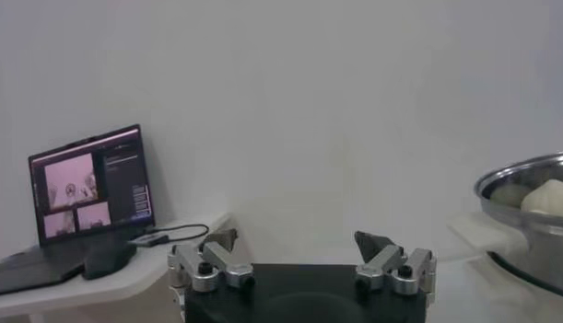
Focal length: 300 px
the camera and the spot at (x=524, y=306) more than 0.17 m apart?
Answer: Yes.
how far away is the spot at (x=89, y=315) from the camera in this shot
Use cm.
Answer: Roughly 87.0 cm.
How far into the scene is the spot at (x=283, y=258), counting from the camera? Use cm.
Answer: Roughly 72.0 cm.
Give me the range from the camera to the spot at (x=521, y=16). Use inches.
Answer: Roughly 22.5 in.
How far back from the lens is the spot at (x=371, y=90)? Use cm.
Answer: Roughly 65.1 cm.
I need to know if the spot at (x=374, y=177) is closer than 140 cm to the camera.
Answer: Yes.
